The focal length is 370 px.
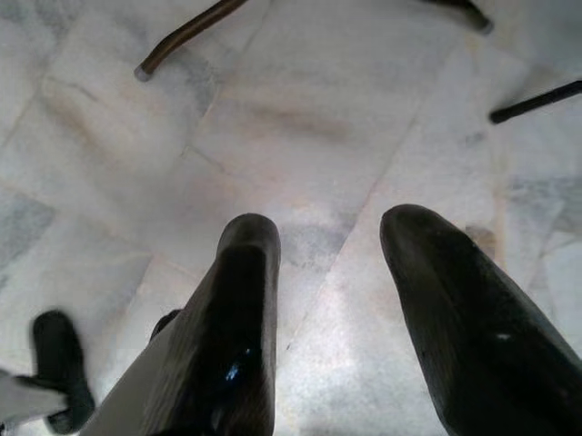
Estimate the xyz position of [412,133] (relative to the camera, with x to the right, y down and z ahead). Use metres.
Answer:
(0.218, -0.148, 0.660)

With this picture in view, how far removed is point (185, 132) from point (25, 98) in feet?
0.948

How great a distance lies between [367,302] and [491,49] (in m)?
0.524

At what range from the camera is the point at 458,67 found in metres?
0.673

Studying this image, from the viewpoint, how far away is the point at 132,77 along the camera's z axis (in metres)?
0.646

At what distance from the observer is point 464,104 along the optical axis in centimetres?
66.9

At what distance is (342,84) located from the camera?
0.659 metres

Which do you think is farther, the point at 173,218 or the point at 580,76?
the point at 580,76

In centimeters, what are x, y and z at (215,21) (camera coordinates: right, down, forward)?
(-11.0, -28.3, 52.9)

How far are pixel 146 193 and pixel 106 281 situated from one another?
0.536 feet

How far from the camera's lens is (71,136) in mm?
637

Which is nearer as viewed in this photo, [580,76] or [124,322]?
[124,322]

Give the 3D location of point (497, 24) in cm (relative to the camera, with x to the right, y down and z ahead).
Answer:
(39.0, -36.2, 68.8)

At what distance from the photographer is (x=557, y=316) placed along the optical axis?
0.661 meters

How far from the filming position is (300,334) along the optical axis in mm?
633

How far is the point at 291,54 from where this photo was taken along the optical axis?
0.659 meters

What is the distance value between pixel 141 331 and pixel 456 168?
0.624 m

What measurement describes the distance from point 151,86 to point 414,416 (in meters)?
0.739

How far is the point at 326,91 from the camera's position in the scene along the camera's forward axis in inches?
25.88

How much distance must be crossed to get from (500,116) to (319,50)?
0.346m

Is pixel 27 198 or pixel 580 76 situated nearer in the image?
pixel 27 198
